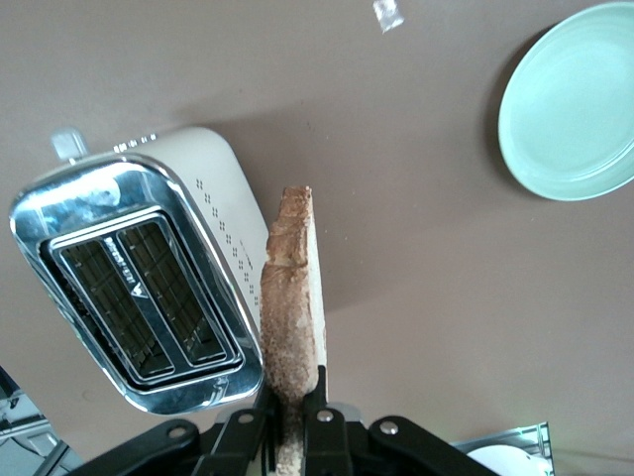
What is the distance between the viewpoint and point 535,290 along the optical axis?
0.528m

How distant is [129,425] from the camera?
63.7 centimetres

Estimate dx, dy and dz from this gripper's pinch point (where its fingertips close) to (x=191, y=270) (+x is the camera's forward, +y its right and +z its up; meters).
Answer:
(0.147, -0.094, 0.039)

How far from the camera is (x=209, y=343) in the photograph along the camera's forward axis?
0.362 metres

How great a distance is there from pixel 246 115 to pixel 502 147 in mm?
291

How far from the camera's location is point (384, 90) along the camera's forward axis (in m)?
0.427

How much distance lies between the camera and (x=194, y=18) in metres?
0.400

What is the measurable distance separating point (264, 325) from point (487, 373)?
0.567 m

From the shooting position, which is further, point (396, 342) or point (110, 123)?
point (396, 342)

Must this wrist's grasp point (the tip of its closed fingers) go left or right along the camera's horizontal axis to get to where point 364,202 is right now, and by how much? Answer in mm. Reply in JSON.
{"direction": "right", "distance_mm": 65}

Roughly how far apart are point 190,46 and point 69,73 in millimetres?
141

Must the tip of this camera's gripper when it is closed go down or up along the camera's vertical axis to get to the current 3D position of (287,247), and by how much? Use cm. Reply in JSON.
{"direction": "up", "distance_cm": 6.0}

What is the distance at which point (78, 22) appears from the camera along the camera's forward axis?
40.3 centimetres

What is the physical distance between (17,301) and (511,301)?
2.291ft

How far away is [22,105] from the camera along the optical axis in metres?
0.436

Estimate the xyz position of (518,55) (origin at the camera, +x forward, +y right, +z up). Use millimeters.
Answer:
(411, 214, 202)

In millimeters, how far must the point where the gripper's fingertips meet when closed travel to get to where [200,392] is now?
235

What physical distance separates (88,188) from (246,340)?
0.175 metres

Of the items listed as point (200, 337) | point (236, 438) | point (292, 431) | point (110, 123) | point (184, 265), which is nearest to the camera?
point (236, 438)

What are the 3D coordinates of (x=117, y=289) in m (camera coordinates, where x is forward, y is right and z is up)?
(0.359, -0.191, -0.044)

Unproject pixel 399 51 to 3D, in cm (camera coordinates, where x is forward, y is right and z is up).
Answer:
(41.1, 8.5, 20.5)

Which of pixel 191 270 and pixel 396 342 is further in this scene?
pixel 396 342

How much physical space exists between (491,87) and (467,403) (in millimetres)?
473

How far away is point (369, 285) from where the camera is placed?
0.528 metres

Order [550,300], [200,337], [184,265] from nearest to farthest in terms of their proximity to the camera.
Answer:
[184,265], [200,337], [550,300]

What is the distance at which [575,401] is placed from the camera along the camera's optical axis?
61.1 cm

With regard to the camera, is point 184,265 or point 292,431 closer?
point 292,431
